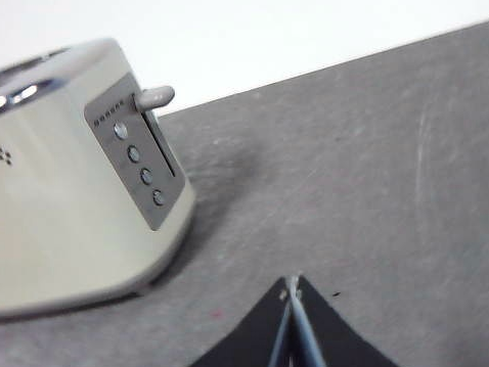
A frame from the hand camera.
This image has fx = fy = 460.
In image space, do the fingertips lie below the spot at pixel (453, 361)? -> No.
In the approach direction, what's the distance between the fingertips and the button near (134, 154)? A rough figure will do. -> I'd say 25 centimetres.
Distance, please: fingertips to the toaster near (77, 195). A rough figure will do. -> Around 26 centimetres to the toaster near (77, 195).
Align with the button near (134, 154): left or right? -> left
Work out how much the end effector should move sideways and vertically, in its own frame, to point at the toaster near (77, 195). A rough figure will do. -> Move the gripper 15 centimetres to the left and 4 centimetres down.
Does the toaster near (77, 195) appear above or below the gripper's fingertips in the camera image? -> The toaster near (77, 195) appears above the gripper's fingertips in the camera image.
